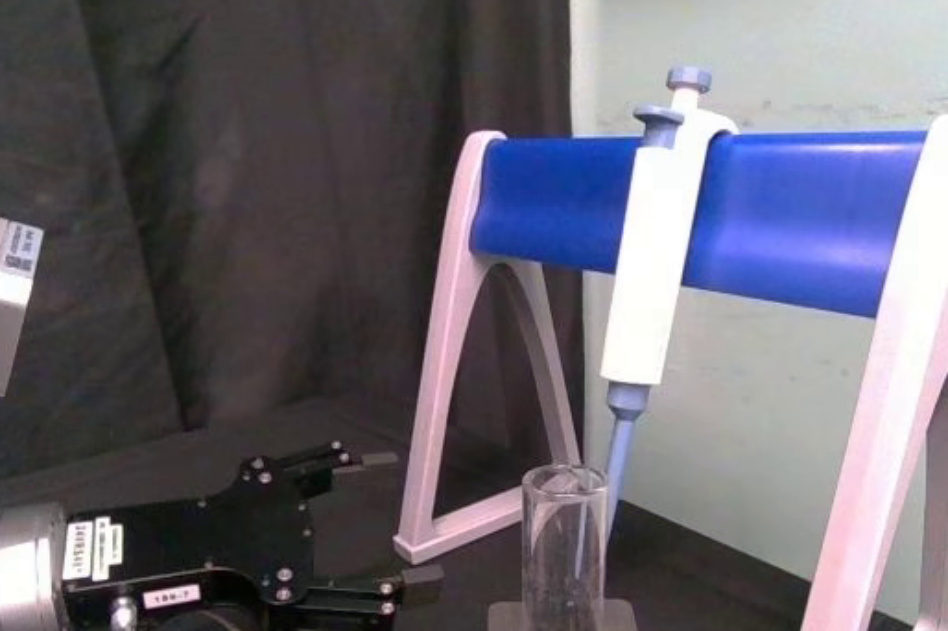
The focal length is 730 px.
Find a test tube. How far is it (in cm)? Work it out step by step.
Pixel: (565, 545)
Edges: (522, 619), (604, 619)
Size in pixels = 604 - 522 = 82 px
Physical size ~ 1.6 cm
Distance = focal length * physical size / size in pixels = 730 * 1.6 / 82 = 14.2 cm
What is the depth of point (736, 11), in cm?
68.6
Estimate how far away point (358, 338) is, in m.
0.78
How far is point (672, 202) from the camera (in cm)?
31.0
